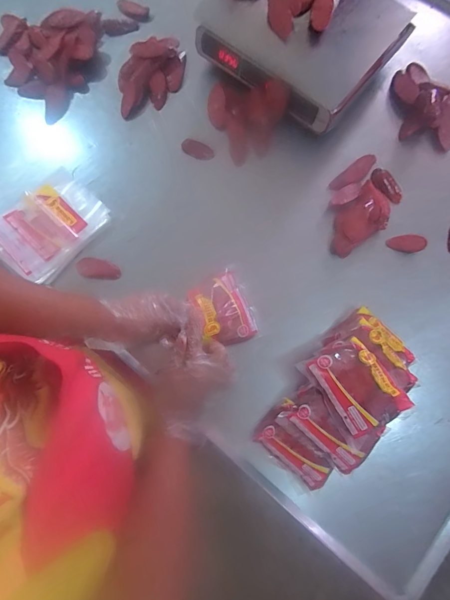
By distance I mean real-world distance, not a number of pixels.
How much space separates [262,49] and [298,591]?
1.632 metres

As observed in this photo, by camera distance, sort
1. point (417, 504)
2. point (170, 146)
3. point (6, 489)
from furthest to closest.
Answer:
point (170, 146)
point (417, 504)
point (6, 489)

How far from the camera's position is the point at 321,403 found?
0.515 m

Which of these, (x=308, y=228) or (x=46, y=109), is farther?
(x=46, y=109)

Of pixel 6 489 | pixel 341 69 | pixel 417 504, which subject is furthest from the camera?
pixel 341 69

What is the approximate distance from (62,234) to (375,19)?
2.375 ft

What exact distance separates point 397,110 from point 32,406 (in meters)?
0.848

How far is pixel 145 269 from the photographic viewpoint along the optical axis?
664mm

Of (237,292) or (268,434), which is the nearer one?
(268,434)

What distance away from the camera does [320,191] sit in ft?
2.200

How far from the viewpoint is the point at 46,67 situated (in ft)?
2.377

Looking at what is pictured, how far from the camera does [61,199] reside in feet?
2.159

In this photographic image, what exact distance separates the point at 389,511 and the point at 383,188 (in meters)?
0.591

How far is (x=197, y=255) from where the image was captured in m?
0.678

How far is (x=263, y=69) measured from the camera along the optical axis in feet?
2.151

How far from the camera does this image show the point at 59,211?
655mm

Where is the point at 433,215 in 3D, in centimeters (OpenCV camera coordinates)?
(41.9, -16.9, 66.5)

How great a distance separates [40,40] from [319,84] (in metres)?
0.592

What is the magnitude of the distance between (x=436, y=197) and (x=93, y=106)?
0.760 m

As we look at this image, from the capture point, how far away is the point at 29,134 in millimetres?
740

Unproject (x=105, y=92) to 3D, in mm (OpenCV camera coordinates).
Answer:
(-265, -461, 737)

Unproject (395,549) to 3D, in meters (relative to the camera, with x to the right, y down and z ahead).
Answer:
(0.275, 0.402, 0.534)
